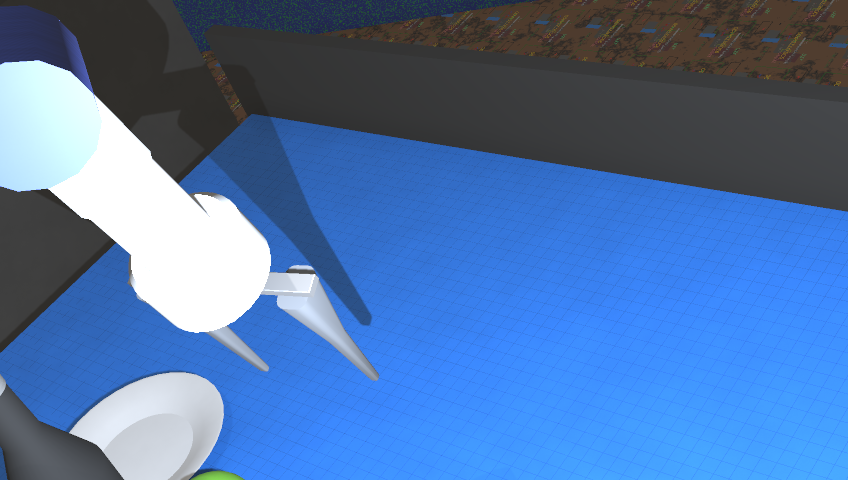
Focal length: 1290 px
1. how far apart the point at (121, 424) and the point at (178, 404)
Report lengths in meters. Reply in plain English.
It comes to 0.06 m.
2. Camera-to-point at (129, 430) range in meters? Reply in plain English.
About 1.27 m.
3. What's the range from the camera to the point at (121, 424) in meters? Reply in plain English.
Somewhere near 1.28 m.
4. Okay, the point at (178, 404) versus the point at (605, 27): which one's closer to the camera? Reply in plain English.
That would be the point at (178, 404).
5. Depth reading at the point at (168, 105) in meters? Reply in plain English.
Roughly 1.67 m.
